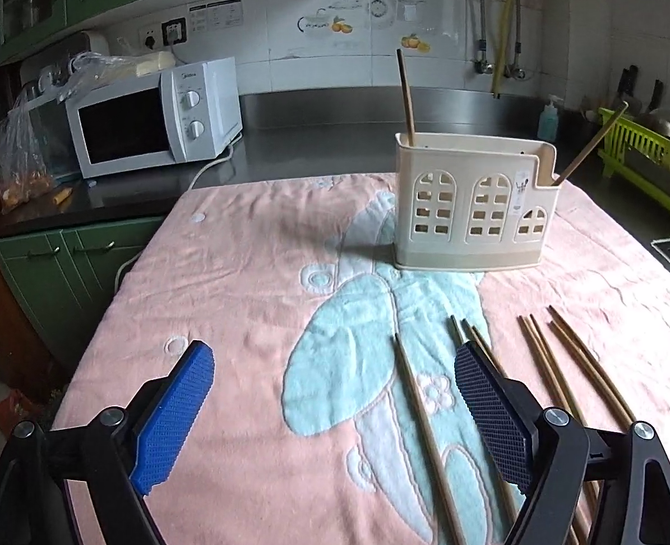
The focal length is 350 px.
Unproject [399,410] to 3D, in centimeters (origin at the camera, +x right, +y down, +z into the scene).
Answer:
(5.0, 10.7, 25.2)

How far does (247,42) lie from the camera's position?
0.891 metres

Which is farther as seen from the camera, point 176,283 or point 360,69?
point 360,69

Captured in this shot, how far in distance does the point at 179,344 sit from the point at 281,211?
27.5 centimetres

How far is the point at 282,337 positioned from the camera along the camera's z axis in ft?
1.035

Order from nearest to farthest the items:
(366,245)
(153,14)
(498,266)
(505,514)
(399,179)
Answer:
(505,514) → (399,179) → (498,266) → (366,245) → (153,14)

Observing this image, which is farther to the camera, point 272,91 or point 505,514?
point 272,91

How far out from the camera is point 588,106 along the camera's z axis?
88.2cm

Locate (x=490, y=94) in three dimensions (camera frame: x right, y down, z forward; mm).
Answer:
(550, -616, 1010)

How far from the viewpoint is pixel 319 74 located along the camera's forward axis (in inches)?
38.53

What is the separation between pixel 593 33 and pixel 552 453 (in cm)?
136.7

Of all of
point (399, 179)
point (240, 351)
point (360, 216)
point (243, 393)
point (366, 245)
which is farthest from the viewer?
point (360, 216)

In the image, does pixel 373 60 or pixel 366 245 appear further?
pixel 373 60

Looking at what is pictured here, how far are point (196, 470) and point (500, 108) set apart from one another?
1302 mm

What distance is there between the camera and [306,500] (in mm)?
195

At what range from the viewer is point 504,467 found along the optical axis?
2.72 inches

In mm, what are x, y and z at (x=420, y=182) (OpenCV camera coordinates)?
(85, -89, 328)

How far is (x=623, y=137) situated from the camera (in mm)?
588

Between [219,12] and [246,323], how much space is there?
40.35 inches

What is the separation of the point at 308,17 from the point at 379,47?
247mm

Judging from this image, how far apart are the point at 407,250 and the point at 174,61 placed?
97.7 centimetres

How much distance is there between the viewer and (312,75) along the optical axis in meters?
0.977

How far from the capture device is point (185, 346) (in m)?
0.305
